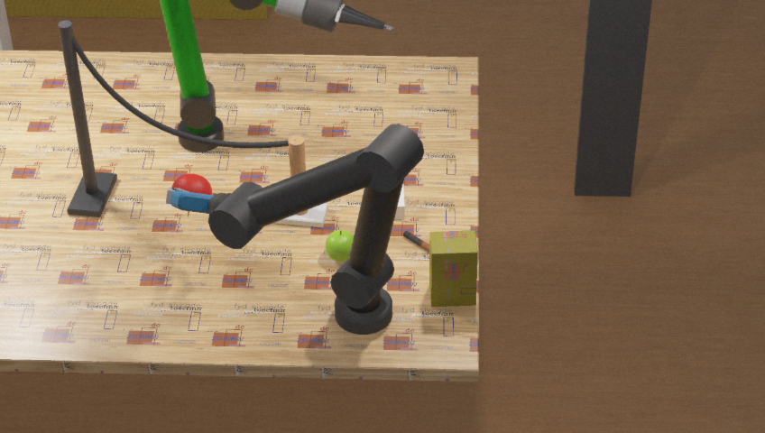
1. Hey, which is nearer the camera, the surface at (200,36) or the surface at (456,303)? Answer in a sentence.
Between the surface at (200,36) and the surface at (456,303), the lens is nearest to the surface at (456,303).
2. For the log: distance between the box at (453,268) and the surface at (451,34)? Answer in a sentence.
The Euclidean distance from the box at (453,268) to the surface at (451,34) measures 2.39 m.
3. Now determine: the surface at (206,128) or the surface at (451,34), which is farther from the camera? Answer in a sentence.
Of the two, the surface at (206,128) and the surface at (451,34), the farther is the surface at (451,34).
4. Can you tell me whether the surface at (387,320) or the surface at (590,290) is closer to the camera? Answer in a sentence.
Comparing how far the surface at (387,320) and the surface at (590,290) are from the camera, the nearer is the surface at (387,320).
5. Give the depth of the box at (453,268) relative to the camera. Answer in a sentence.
Seen from the camera, the box at (453,268) lies at a depth of 2.94 m.
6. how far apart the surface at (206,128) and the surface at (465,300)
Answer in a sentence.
A string stretched from the surface at (206,128) to the surface at (465,300) would measure 0.69 m.
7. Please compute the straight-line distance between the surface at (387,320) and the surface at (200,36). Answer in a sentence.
Taking depth into account, the surface at (387,320) and the surface at (200,36) are 2.48 m apart.
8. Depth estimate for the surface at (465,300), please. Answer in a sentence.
The surface at (465,300) is at a depth of 2.99 m.
